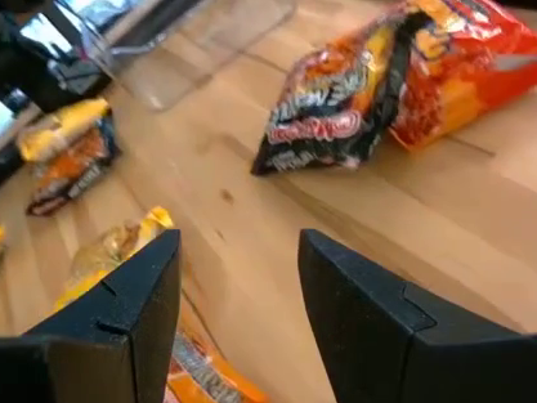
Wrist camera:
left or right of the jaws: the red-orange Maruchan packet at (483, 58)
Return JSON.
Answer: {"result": "right"}
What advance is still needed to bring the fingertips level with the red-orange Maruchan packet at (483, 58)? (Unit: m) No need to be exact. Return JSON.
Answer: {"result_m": 0.20}
